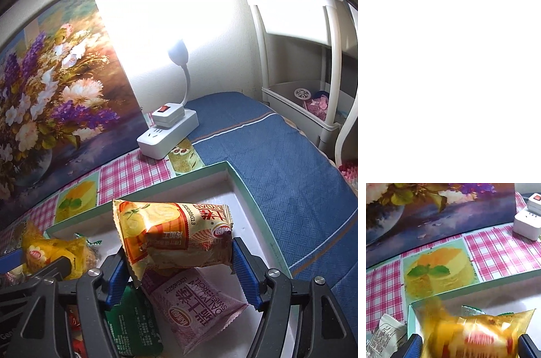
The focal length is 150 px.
Estimate depth: the white power strip at pixel (533,219). In m, please. 0.233 m.
Is the separation between the flower painting at pixel (369,186) and the camera under 0.4 m? Return a boolean. True
Depth reading at the yellow bread packet at pixel (477,344) (m)? 0.093 m.
What depth does the camera see the tray at pixel (519,277) at (m)? 0.178 m.
Quick one: depth of the pink checked tablecloth at pixel (374,299) (m)? 0.239 m.
